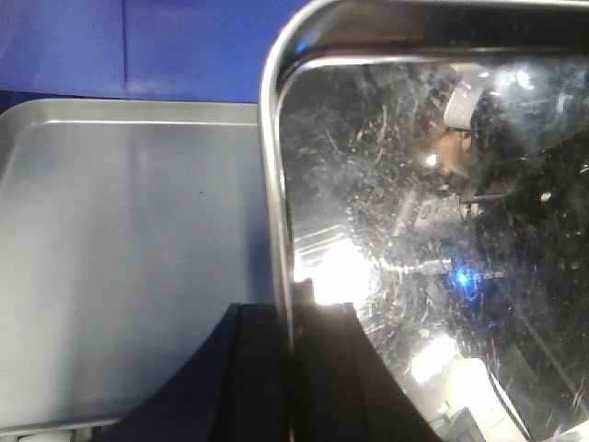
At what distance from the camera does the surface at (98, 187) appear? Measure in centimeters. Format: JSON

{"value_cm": 31.0}

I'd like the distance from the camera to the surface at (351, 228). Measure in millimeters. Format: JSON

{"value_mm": 155}

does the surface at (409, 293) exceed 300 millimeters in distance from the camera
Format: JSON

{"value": false}

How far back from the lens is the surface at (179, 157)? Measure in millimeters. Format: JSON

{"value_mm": 341}

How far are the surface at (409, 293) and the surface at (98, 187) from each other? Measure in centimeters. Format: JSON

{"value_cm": 22.9}

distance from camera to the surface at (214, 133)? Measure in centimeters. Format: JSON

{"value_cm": 36.7}

